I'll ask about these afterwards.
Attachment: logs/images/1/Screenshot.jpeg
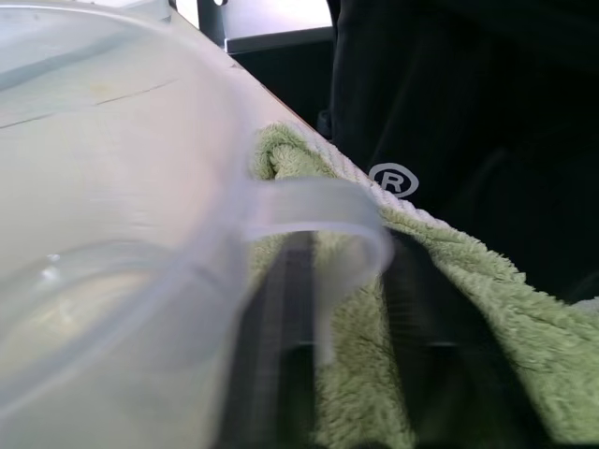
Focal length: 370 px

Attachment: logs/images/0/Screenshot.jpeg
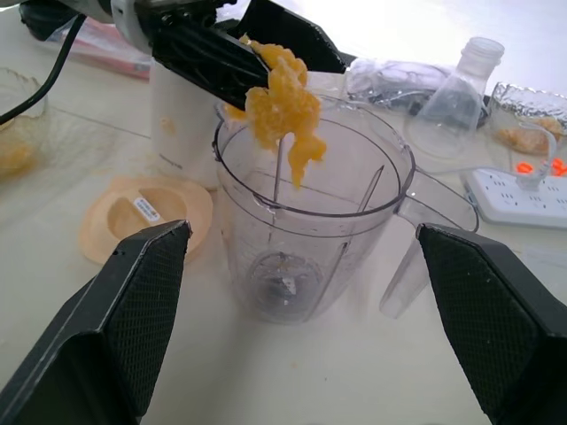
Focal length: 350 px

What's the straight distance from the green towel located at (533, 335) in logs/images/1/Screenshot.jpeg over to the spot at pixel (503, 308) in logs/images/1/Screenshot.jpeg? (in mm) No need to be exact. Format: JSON {"estimate_mm": 8}
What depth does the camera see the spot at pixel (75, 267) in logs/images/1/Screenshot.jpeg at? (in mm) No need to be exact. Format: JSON {"estimate_mm": 165}
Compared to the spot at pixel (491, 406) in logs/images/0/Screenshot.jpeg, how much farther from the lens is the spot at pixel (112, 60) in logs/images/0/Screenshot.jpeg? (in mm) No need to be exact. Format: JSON {"estimate_mm": 472}
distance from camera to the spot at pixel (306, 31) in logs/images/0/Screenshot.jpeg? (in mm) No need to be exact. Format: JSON {"estimate_mm": 223}
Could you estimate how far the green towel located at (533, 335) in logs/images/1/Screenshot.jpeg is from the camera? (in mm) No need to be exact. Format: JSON {"estimate_mm": 75}
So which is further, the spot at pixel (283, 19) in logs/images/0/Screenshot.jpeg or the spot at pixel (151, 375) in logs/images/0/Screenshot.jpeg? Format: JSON {"estimate": "spot at pixel (283, 19) in logs/images/0/Screenshot.jpeg"}
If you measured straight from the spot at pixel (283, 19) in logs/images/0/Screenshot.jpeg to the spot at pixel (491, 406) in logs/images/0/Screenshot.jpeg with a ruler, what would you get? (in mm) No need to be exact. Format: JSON {"estimate_mm": 224}
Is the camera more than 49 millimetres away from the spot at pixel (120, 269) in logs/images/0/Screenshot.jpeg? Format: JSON {"estimate": true}
